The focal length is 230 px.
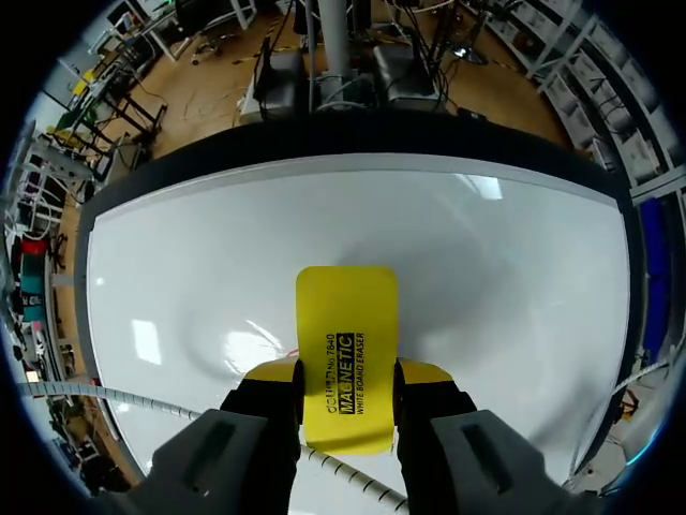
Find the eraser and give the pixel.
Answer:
(347, 353)

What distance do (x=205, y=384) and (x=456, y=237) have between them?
0.245m

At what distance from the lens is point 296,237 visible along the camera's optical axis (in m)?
0.160

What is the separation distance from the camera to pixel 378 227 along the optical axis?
15.8 centimetres

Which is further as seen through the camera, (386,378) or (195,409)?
(195,409)

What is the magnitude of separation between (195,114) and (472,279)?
1831 millimetres

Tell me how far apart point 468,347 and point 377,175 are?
149mm

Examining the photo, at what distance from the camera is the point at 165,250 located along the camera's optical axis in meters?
0.165

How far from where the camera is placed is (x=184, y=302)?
0.522 feet

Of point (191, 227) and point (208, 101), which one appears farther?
point (208, 101)

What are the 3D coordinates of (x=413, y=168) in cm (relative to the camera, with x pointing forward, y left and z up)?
(16.2, -5.1, 7.3)

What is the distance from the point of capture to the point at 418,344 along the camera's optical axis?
0.149 m

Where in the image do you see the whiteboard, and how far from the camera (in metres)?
[483, 269], 0.152 metres

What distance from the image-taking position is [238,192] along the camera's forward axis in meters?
0.166

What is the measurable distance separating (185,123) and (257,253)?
171.6 centimetres

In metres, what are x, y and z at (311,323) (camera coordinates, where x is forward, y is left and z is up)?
(0.094, 0.016, -0.026)

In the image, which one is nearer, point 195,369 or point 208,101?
point 195,369

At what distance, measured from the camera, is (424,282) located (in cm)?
15.3

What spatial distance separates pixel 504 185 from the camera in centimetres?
15.8
